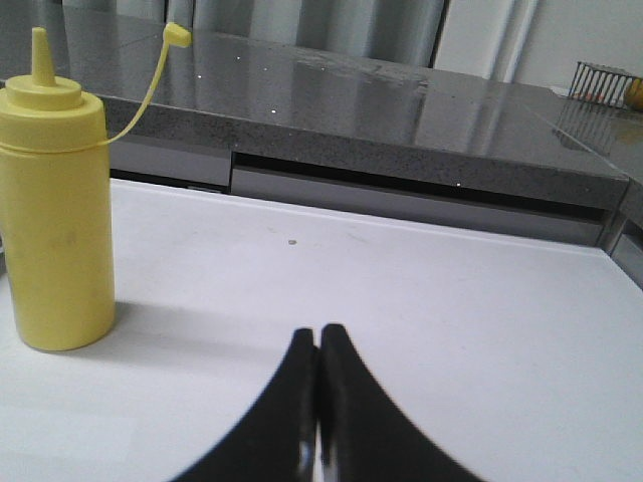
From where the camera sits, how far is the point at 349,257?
505mm

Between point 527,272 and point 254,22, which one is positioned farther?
point 254,22

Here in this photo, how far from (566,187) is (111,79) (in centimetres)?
54.7

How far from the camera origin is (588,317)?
0.472 meters

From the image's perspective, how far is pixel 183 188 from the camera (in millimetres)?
588

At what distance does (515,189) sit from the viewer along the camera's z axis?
567mm

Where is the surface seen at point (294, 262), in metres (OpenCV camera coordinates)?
(-0.023, 0.032, 0.482)

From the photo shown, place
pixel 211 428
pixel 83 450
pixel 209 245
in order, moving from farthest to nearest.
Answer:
pixel 209 245 → pixel 211 428 → pixel 83 450

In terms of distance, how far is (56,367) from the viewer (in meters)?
0.324

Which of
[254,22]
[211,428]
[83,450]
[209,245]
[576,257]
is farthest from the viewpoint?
[254,22]

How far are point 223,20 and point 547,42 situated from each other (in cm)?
70.3

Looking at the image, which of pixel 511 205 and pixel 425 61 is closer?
pixel 511 205

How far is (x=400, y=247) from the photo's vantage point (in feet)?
1.771

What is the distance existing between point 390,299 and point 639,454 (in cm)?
20.9

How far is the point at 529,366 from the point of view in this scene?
1.303 feet

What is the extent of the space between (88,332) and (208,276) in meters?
0.120

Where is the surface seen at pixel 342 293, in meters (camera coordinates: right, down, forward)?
(0.021, 0.058, 0.447)

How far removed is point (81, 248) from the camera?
306 mm

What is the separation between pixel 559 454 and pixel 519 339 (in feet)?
0.379

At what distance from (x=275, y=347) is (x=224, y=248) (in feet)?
0.480

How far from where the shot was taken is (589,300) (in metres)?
0.501

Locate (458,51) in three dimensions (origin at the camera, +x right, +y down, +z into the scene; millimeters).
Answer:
(306, -388, 1087)
